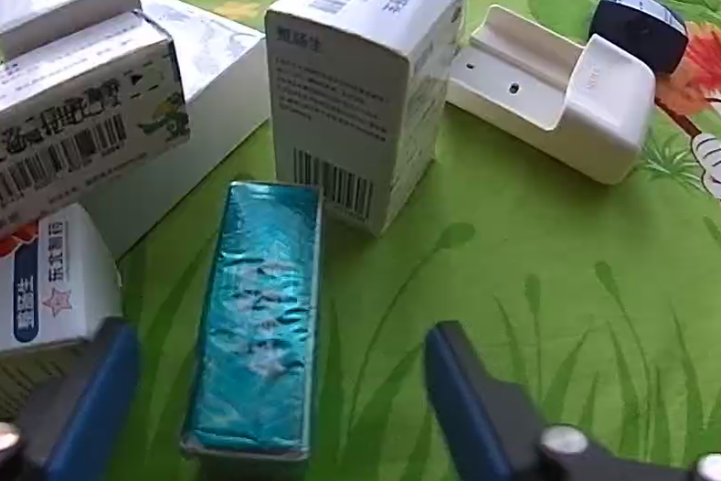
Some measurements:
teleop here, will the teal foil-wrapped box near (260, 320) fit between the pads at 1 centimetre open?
No.

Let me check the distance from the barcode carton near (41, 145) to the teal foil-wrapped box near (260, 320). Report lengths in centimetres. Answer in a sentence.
The direct distance between the barcode carton near (41, 145) and the teal foil-wrapped box near (260, 320) works out to 6.3 centimetres.

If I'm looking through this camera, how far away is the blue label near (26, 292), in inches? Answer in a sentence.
The camera is separated from the blue label near (26, 292) by 4.7 inches.

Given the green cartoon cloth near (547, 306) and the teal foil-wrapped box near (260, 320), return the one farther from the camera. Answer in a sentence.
Between the green cartoon cloth near (547, 306) and the teal foil-wrapped box near (260, 320), the greater distance from the camera belongs to the green cartoon cloth.

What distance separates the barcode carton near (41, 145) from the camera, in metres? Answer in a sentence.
The camera is separated from the barcode carton near (41, 145) by 0.119 metres.

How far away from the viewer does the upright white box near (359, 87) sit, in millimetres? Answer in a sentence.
Along the camera's viewing axis, the upright white box near (359, 87) is 134 millimetres out.

